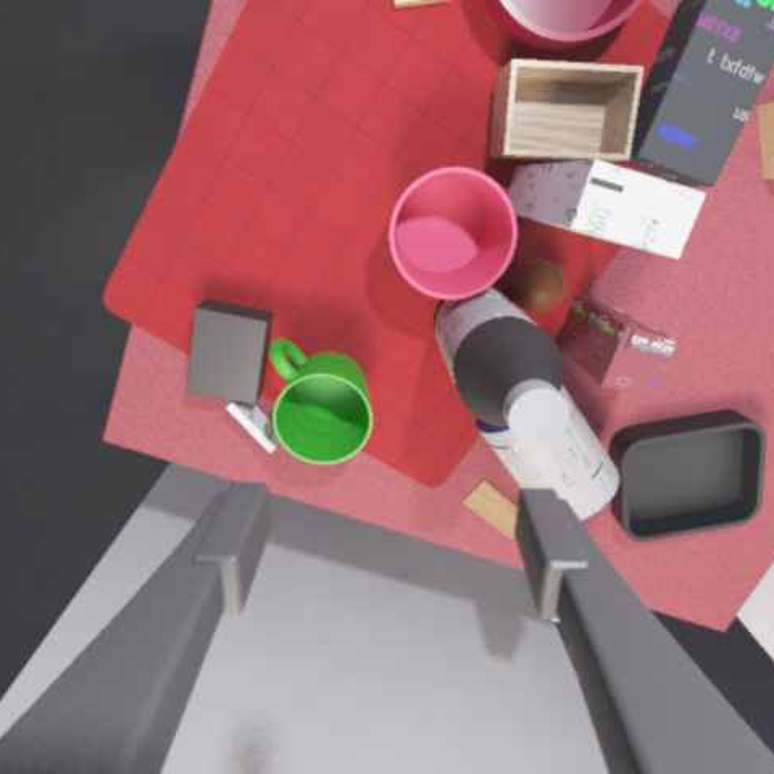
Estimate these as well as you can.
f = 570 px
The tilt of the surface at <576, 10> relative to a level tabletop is 0°.
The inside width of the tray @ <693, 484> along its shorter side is 9.4 cm.
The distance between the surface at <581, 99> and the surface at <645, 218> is 17.3 cm.
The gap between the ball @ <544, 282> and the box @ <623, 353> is 1.7 cm.
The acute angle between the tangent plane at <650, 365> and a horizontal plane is 0°.
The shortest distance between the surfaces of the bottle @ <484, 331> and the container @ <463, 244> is 0.7 cm.
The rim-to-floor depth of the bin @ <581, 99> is 4.7 cm.
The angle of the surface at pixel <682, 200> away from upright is 90°.
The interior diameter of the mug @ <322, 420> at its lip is 6.7 cm.
